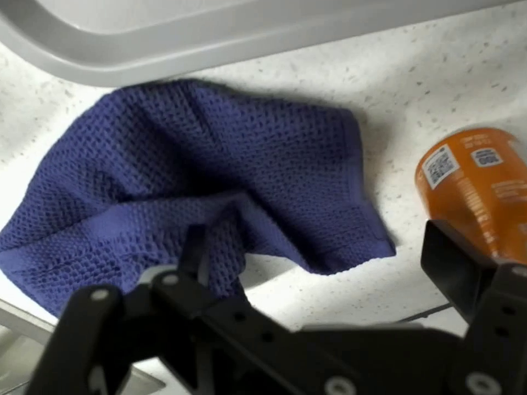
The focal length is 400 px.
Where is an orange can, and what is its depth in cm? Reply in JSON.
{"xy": [506, 203], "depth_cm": 16.9}
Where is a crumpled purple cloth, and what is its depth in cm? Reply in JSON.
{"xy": [192, 176], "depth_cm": 23.1}
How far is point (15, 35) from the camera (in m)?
0.178
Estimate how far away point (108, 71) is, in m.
0.189
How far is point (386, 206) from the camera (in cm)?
25.5
